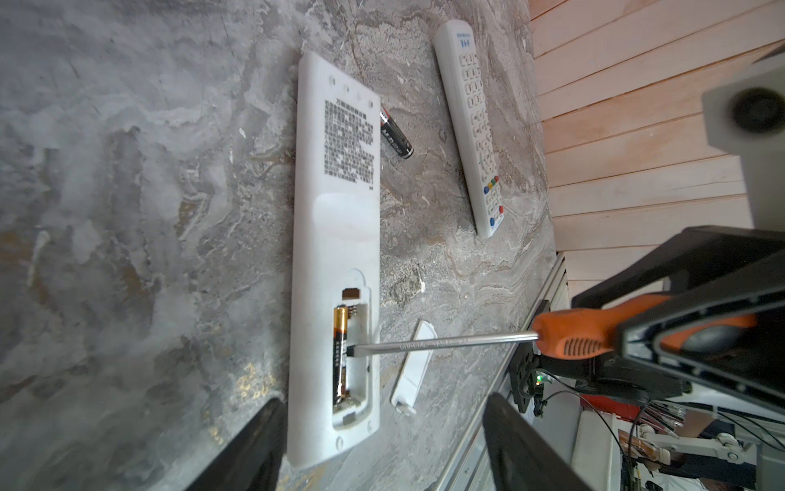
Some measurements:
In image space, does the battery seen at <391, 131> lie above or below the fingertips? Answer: Above
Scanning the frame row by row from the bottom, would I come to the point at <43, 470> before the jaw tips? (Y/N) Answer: Y
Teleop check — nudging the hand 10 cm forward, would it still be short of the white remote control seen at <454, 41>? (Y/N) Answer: Y
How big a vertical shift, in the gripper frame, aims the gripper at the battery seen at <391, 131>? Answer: Up 7.3 cm
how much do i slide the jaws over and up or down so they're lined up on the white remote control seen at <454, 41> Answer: Right 6.1 cm, up 13.2 cm
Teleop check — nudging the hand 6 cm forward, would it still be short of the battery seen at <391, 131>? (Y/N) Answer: Y
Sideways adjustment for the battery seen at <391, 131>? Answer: Right 0.7 cm
